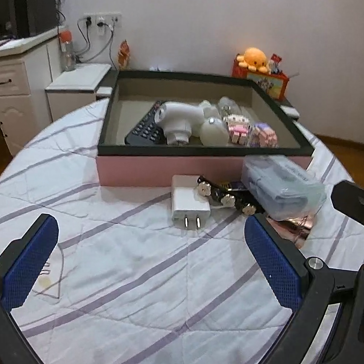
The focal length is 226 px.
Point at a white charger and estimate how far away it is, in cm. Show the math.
Location: (188, 202)
Opposite edges: (171, 202), (209, 202)
Apparent size = 209 - 171 = 38 px
True size: about 4.0 cm
Depth = focal length * true size / apparent size = 226 * 4.0 / 38 = 23.8 cm
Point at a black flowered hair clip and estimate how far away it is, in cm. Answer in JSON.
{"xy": [223, 195], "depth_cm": 23.6}
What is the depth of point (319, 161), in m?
0.31
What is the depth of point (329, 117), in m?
1.47
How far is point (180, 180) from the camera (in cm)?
25.1
